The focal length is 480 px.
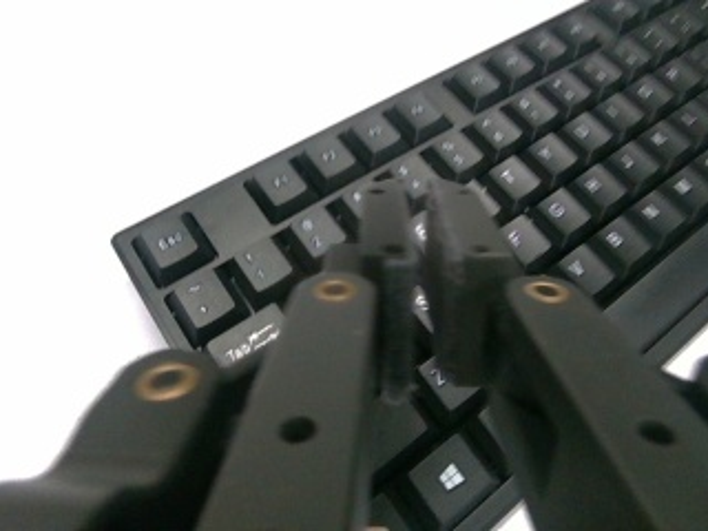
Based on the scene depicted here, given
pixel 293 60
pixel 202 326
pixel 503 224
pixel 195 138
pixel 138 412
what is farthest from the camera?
pixel 293 60

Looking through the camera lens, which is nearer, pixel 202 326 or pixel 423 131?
pixel 202 326

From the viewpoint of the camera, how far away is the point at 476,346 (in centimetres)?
8.3

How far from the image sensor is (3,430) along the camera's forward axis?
0.452 ft

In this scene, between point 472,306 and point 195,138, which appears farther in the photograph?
point 195,138

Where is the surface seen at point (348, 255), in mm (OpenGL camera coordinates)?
(-1, 2, -88)

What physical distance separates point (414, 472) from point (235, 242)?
82 mm

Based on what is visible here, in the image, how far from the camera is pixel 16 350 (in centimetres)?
14.8

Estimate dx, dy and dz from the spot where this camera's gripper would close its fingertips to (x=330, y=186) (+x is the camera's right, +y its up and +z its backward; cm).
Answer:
(-1.8, 2.1, -4.9)

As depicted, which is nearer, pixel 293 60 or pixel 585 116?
pixel 585 116

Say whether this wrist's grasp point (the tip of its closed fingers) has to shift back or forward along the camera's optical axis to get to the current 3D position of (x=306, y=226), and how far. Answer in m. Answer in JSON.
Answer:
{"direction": "forward", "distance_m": 0.039}

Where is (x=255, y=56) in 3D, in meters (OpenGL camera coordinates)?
(-0.042, 0.090, -0.209)

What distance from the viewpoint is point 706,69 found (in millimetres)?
186

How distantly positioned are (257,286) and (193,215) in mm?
34

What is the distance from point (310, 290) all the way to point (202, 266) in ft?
0.258

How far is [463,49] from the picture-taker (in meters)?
0.218

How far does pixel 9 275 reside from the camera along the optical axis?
159 millimetres

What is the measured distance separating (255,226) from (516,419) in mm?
102

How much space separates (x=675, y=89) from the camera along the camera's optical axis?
0.597 feet

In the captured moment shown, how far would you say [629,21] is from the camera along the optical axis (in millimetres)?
199

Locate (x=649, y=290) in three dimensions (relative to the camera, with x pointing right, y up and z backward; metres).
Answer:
(0.092, -0.008, -0.144)

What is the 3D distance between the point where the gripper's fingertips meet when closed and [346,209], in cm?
4.7

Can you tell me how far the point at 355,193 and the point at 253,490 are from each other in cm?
11.4

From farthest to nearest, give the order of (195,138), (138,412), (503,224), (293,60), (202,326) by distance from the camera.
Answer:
(293,60), (195,138), (503,224), (202,326), (138,412)

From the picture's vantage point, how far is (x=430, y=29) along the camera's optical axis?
0.224 m

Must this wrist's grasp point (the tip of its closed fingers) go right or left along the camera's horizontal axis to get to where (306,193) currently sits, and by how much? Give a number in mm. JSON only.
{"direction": "left", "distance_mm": 26}

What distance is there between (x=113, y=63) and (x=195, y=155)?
6.2cm
